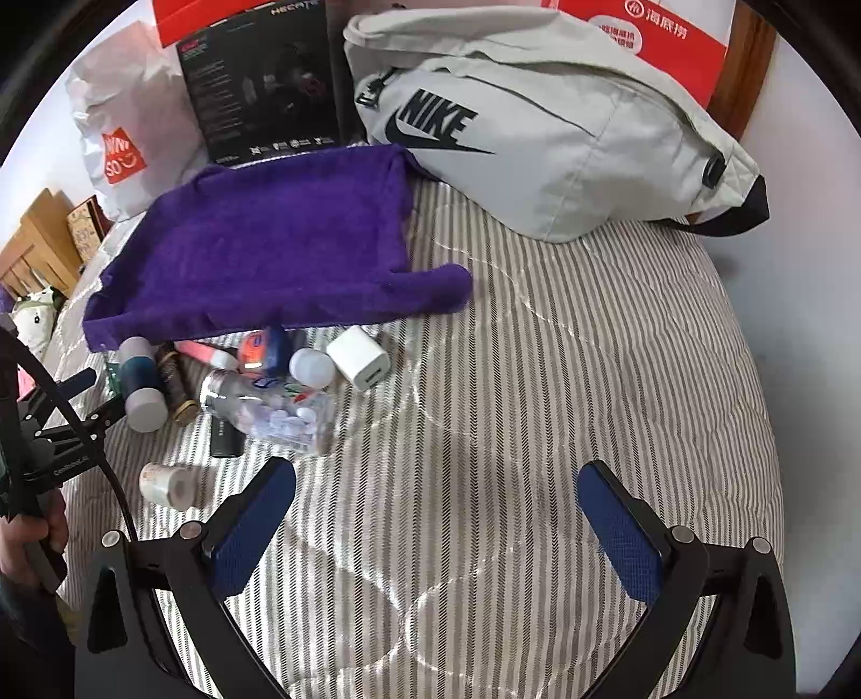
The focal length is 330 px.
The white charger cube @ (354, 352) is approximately 3.8 cm in width.
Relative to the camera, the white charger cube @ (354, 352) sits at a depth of 19.1 cm.
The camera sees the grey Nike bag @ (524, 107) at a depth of 18.6 cm.
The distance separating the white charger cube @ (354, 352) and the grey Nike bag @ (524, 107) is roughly 21.8 cm.
